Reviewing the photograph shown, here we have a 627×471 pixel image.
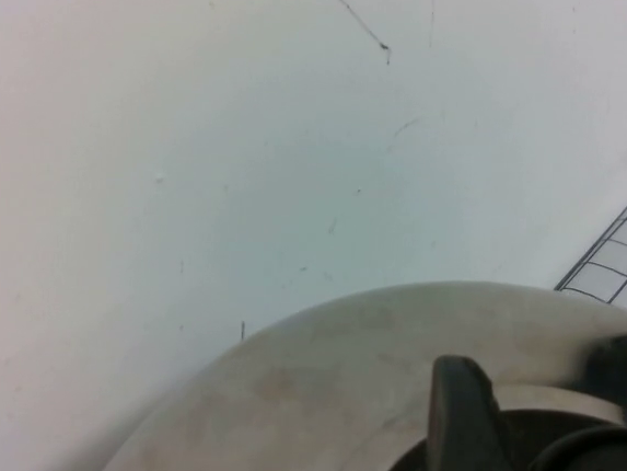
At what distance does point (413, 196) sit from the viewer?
0.36 metres

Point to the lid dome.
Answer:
(326, 387)

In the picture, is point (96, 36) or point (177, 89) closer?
point (96, 36)

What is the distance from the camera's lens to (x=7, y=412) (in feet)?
0.68

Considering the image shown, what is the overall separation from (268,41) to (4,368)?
0.15 meters

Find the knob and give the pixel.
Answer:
[606, 464]

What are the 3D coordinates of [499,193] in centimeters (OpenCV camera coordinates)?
(12.5, -2.8, 44.7)

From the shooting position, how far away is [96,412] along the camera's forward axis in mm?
237

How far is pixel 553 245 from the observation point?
0.56m

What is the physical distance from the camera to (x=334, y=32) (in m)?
0.28

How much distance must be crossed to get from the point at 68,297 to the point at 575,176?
1.477ft

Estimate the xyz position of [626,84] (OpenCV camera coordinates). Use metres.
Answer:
(0.271, -0.131, 0.580)

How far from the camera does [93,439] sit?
23.9cm

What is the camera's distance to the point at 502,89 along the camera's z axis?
0.41 metres

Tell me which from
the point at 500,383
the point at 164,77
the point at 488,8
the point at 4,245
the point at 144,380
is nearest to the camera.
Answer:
the point at 500,383

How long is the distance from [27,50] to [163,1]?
1.98 inches

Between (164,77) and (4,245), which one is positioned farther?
(164,77)

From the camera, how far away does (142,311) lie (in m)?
0.24

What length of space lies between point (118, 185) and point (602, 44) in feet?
1.40
